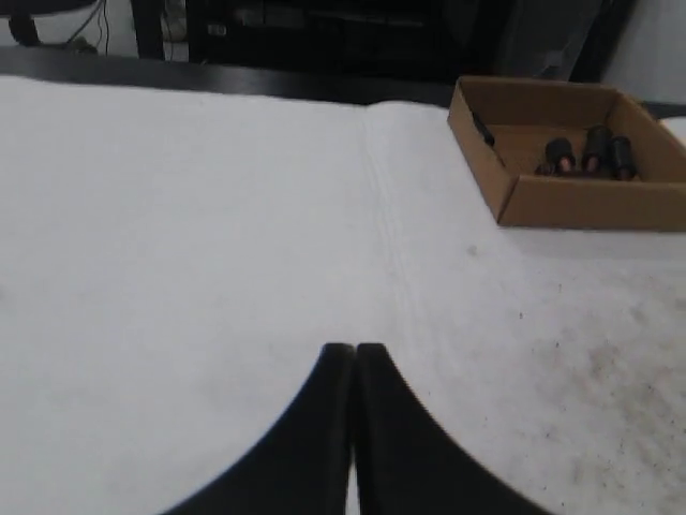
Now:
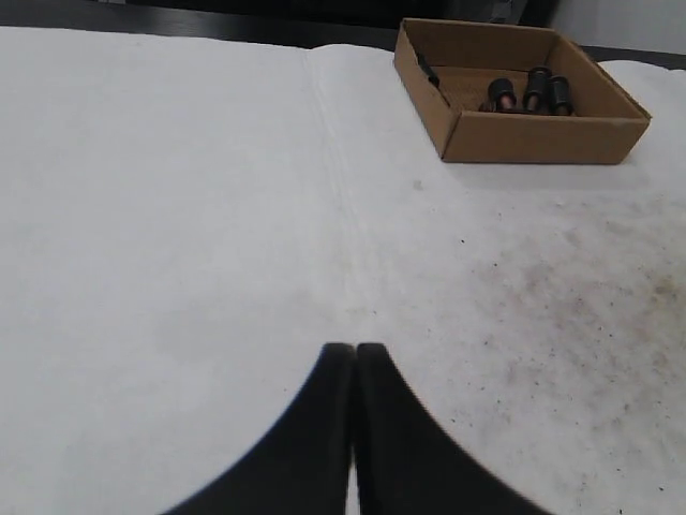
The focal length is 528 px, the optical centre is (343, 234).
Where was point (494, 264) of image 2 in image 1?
[556, 343]
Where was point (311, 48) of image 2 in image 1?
[367, 106]
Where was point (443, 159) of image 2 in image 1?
[499, 223]
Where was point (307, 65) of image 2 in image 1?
[362, 124]
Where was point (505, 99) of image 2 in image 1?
[564, 161]
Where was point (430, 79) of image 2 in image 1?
[485, 141]
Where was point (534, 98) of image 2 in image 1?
[594, 159]
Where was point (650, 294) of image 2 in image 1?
out of view
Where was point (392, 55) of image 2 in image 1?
[447, 112]
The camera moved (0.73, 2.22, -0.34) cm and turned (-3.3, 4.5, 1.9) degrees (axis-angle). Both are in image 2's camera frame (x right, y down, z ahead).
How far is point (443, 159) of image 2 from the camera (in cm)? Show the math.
Same point in image 1: (499, 223)
Lens distortion: small
Corrected for the turn = (499, 223) rotated by (3.3, -4.5, -1.9) degrees = (454, 189)
Disparity in y = 189 - 159 = 30 px
Pixels from centre = 189 - 234 = -45 px
Depth = (focal length · move down - pixels from centre · move ahead) / disparity = (528 · 2.22 - (-45) · (-0.34)) / 30 = (1172.16 - 15.3) / 30 = 1156.86 / 30 = 38.6 cm
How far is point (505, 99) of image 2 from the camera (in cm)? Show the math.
Same point in image 1: (564, 161)
Lens distortion: small
Corrected for the turn = (564, 161) rotated by (3.3, -4.5, -1.9) degrees = (516, 126)
Disparity in y = 126 - 99 = 27 px
Pixels from centre = 126 - 234 = -108 px
Depth = (focal length · move down - pixels from centre · move ahead) / disparity = (528 · 2.22 - (-108) · (-0.34)) / 27 = (1172.16 - 36.72) / 27 = 1135.44 / 27 = 42.1 cm
